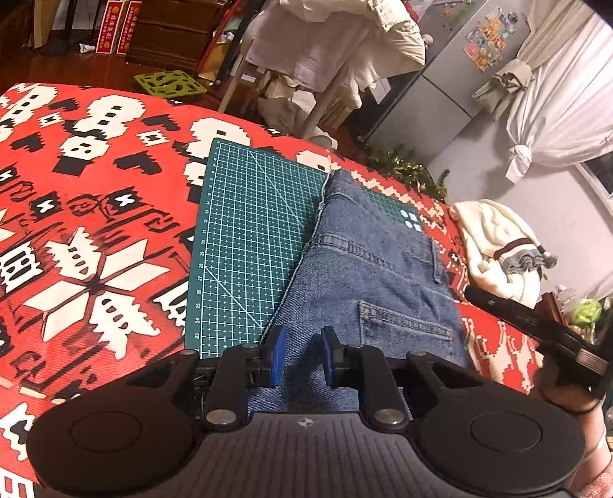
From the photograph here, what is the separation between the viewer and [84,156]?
0.175m

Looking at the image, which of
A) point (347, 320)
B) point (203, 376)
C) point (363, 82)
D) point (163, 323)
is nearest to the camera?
point (203, 376)

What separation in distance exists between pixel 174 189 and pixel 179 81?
4.209 feet

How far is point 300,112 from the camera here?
126.8cm

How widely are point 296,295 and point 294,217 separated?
0.099 meters

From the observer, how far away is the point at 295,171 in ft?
0.975

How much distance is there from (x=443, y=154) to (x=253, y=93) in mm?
1292

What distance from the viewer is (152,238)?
0.177 metres

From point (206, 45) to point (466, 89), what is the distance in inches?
58.03

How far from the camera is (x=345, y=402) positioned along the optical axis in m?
0.161

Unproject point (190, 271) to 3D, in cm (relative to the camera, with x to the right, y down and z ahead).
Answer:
(-7.6, 0.3, 17.8)

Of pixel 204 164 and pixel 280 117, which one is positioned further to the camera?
pixel 280 117

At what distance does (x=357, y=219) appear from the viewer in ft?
0.749

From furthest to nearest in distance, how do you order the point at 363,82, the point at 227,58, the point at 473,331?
the point at 227,58
the point at 363,82
the point at 473,331

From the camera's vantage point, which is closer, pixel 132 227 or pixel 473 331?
pixel 132 227

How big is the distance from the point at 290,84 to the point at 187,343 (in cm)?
158.2

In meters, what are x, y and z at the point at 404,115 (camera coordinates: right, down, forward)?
(0.569, -0.879, 1.415)

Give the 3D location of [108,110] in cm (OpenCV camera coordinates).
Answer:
(-20.7, -16.5, 21.3)

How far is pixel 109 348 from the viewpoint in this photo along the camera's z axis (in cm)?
12.8

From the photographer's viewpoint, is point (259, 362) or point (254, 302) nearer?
point (259, 362)

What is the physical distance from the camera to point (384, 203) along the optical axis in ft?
1.176

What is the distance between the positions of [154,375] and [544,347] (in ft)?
0.857

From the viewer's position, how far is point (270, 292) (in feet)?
0.661
